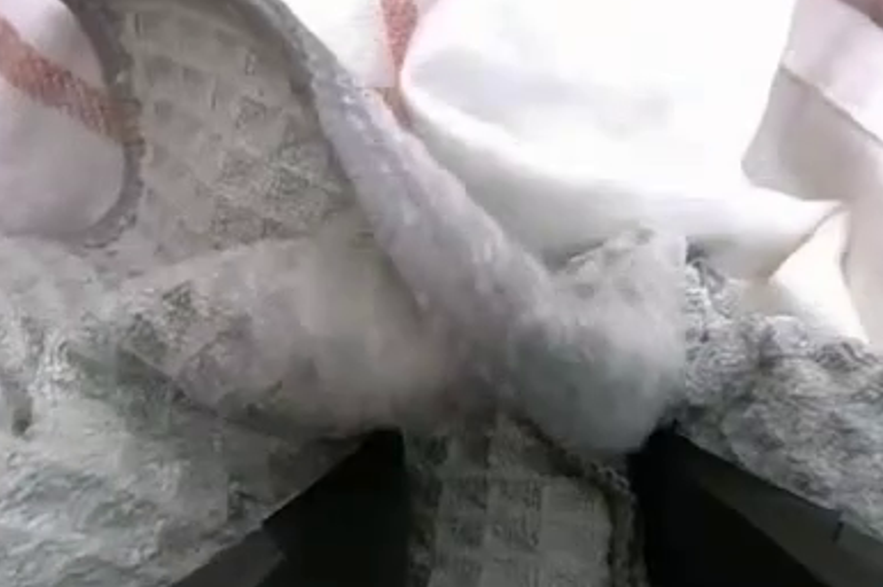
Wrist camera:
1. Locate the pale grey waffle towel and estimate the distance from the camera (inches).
column 173, row 358, 3.6 in
